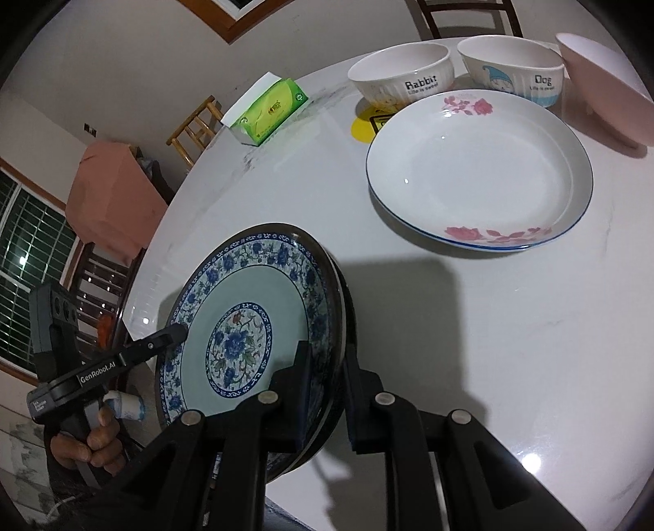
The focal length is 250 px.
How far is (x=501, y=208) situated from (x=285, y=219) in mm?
194

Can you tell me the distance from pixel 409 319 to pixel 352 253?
67 mm

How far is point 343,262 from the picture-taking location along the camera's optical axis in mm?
186

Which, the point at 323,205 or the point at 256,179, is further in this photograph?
the point at 256,179

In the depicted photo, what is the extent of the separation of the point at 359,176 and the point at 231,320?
0.565 ft

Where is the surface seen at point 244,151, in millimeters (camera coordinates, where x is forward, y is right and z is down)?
(406, -146, -244)

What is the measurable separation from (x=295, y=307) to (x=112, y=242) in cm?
233.7

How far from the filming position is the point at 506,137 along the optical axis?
0.453 ft

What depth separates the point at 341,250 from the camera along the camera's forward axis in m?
0.192

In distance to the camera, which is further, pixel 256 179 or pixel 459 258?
pixel 256 179

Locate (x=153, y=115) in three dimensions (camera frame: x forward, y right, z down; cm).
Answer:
(121.6, -124.6, -122.6)

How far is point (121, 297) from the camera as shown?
1.687 m

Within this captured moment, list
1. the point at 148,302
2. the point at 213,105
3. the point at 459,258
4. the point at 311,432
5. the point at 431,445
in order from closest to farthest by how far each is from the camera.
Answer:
the point at 431,445 < the point at 311,432 < the point at 459,258 < the point at 148,302 < the point at 213,105

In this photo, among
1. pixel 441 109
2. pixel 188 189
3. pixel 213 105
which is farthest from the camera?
pixel 213 105

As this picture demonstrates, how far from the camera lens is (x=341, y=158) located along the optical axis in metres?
0.240

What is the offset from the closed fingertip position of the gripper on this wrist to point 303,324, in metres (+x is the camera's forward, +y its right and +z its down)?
(0.037, -0.014, -0.009)

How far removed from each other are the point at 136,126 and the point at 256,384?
7.482 ft

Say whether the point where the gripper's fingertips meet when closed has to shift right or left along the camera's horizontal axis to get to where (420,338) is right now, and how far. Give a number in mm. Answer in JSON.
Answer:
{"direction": "right", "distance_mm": 56}

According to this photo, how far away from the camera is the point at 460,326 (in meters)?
0.125

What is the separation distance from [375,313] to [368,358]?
1.14 inches

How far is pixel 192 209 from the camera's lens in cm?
43.1

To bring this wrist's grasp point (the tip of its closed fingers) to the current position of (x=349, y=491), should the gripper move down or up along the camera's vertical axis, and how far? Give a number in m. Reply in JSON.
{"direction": "down", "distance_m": 0.093}

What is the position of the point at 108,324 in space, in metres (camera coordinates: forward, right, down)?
(1.741, -2.073, 0.405)

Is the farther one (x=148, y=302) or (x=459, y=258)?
(x=148, y=302)

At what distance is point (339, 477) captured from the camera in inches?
4.84

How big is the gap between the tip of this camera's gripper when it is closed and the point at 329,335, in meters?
0.012

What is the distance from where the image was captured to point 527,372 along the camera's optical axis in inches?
3.68
